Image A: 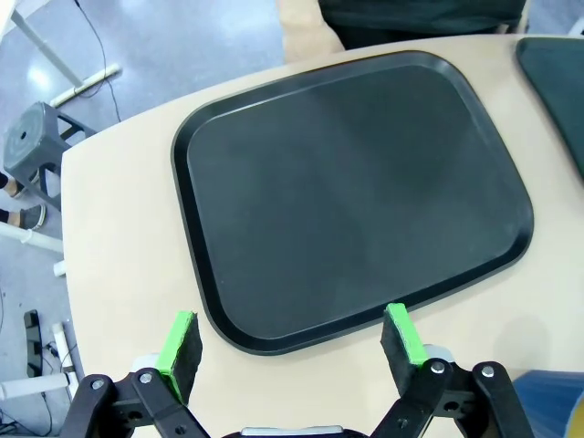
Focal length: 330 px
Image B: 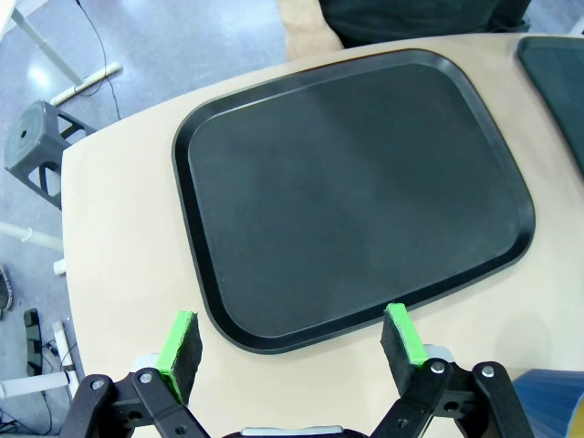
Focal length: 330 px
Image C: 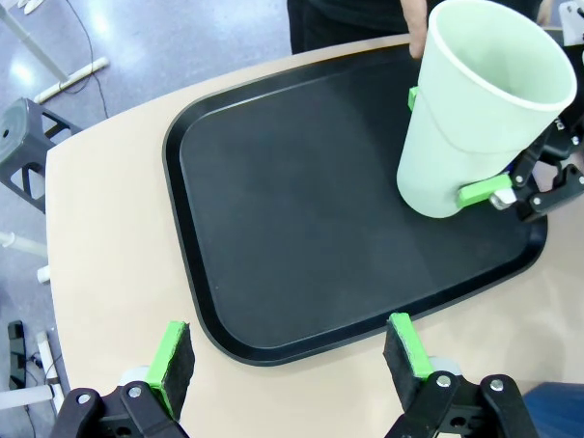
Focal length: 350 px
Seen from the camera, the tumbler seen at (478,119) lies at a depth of 150 millimeters.
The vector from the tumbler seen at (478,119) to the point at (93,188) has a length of 360 millimeters.
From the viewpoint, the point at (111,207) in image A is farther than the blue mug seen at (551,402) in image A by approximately 156 millimeters.
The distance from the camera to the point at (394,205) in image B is 304 millimeters.
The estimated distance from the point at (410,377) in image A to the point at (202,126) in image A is 323 millimeters.
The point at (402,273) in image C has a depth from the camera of 289 millimeters.
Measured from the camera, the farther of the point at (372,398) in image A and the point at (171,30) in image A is the point at (171,30) in image A.
